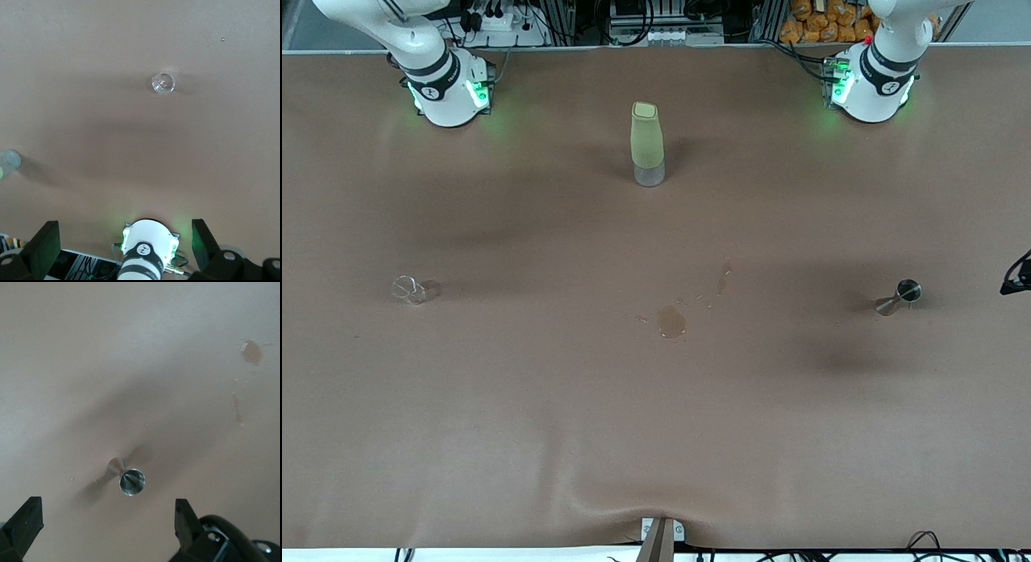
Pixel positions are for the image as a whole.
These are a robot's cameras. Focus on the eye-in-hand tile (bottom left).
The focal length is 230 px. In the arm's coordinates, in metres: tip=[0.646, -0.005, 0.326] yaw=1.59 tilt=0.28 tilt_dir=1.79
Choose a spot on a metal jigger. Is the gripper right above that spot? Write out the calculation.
Metal jigger: at (127, 478)
Where the gripper would land: (76, 449)
Error right in the image ≈ 0.082 m
Error up in the image ≈ -0.043 m
Image right, in the arm's axes = (cos(yaw), sin(yaw)) = (cos(1.59), sin(1.59)) = (-0.019, 1.000)
Image up, in the arm's axes = (-sin(yaw), cos(yaw)) = (-1.000, -0.019)
Move = error right × image right + error up × image up = 0.082 × (-0.019, 1.000) + (-0.043) × (-1.000, -0.019) = (0.041, 0.083) m
Goal = tip + move = (0.646, -0.005) + (0.041, 0.083) = (0.687, 0.078) m
Distance to move = √(0.041² + 0.083²) = 0.093 m
Lined up (within 0.02 m)? 0.093 ≥ 0.02, so no
